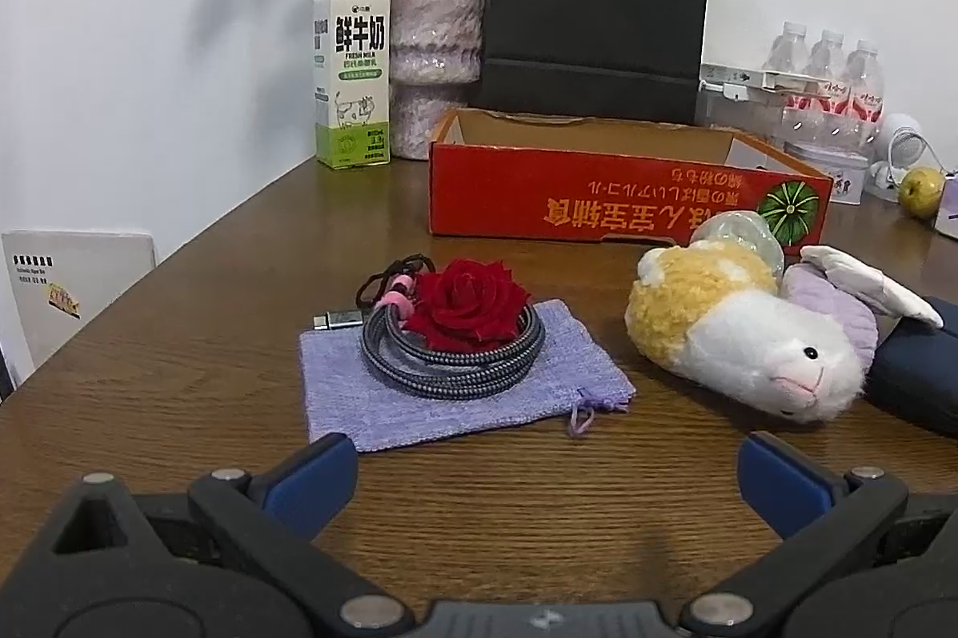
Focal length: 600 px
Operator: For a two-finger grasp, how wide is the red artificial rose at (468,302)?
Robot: 54 mm
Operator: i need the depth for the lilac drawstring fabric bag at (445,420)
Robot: 237 mm
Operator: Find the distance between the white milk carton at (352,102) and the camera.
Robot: 614 mm
